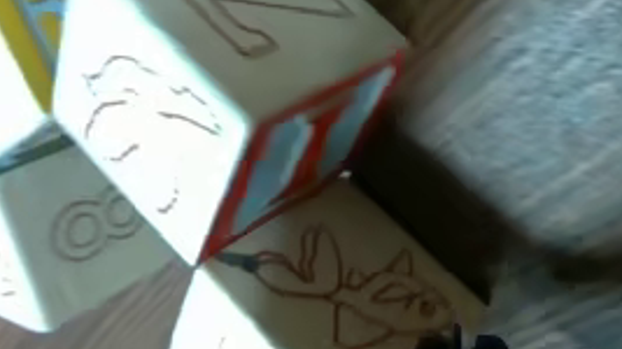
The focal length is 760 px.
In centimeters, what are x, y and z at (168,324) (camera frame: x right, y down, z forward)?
(-3.0, 3.3, 18.4)

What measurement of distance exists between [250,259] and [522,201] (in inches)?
1.44

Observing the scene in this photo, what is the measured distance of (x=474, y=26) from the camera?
0.092m

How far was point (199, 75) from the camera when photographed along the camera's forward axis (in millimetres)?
84

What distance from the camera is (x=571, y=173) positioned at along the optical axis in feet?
0.298

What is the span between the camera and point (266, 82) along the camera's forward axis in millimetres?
86

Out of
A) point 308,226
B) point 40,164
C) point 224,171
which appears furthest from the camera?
point 40,164

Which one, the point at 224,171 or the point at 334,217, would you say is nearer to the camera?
the point at 224,171

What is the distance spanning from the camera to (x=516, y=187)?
9.8 centimetres

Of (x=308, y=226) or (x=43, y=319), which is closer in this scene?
(x=308, y=226)

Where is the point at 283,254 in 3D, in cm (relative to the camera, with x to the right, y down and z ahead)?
(-0.3, 1.1, 10.6)

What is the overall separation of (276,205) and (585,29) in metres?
0.047

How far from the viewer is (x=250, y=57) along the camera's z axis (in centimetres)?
8.8

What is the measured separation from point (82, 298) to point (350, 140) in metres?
0.068

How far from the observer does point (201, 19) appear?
0.089 meters

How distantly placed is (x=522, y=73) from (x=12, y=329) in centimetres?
21.3

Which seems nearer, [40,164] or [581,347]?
[581,347]

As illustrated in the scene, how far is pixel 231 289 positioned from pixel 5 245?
0.191ft

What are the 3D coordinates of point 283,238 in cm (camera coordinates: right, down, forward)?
(-0.3, 0.8, 10.7)

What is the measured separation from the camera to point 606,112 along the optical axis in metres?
0.084

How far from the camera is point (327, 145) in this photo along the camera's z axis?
10.2 centimetres

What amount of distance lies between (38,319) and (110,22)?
7.4cm

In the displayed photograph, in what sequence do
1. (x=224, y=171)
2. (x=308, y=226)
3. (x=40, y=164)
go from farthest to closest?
(x=40, y=164), (x=308, y=226), (x=224, y=171)
